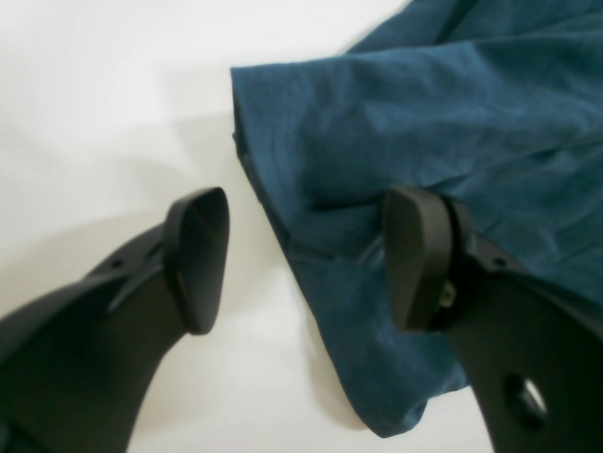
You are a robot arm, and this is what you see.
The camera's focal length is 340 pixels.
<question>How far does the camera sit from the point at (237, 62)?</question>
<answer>0.135 m, roughly.</answer>
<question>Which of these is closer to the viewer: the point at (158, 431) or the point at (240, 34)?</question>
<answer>The point at (240, 34) sits closer.</answer>
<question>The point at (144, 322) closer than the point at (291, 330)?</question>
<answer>yes</answer>
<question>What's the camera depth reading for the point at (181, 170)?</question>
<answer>Looks like 0.147 m.</answer>
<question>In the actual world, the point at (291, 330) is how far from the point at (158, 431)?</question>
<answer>~0.095 m</answer>
